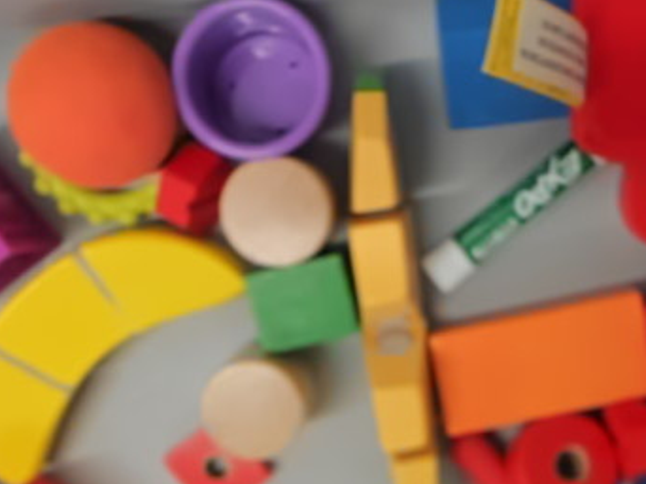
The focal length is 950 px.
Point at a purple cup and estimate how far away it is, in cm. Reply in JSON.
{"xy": [250, 59], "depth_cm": 38.7}
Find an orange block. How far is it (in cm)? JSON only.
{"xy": [565, 358], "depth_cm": 39.9}
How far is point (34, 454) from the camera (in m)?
0.411
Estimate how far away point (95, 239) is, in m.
0.382
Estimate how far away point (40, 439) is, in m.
0.409
